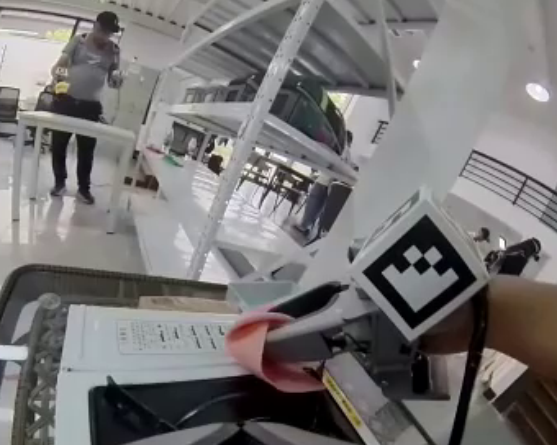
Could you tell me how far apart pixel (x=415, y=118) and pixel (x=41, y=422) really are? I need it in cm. 112.5 centimeters
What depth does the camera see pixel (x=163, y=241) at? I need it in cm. 168.9 centimeters
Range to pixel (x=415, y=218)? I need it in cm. 14.3 centimeters
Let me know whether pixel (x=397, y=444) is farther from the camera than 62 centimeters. no
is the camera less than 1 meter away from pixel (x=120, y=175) no
